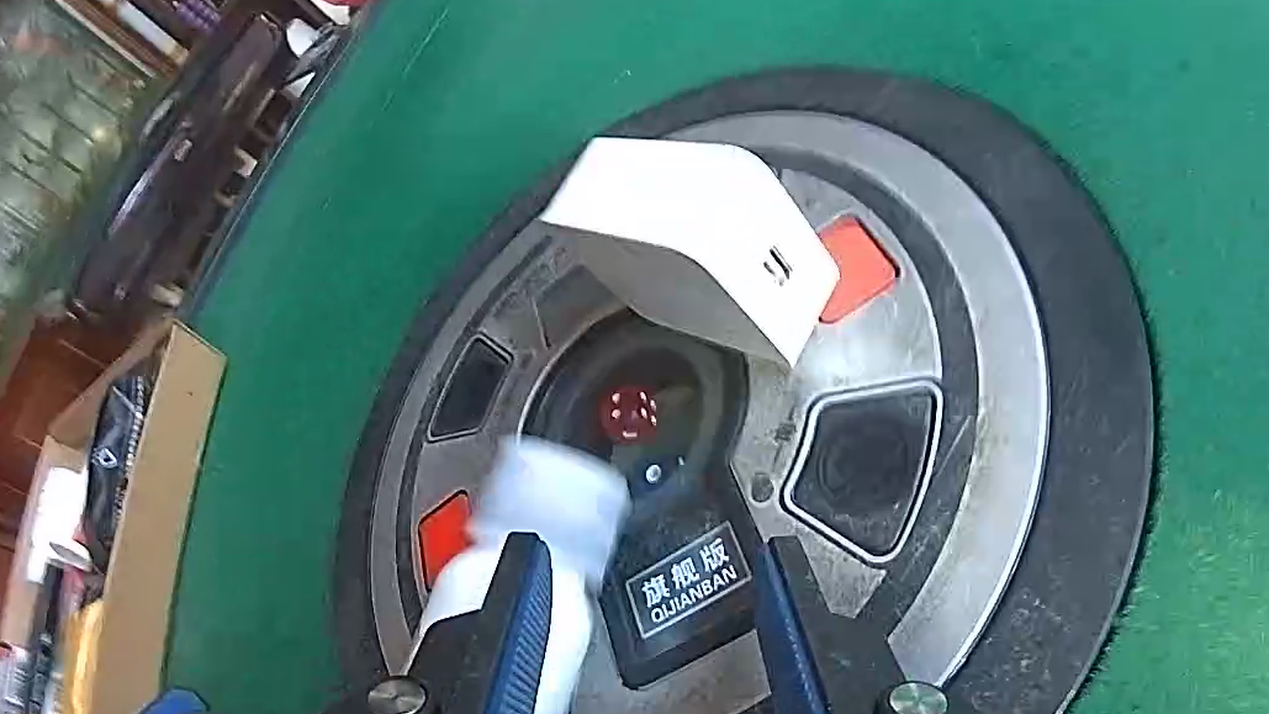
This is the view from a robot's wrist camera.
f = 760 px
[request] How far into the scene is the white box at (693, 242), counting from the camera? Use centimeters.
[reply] roughly 13.3 centimeters
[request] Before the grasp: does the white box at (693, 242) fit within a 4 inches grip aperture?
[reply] yes
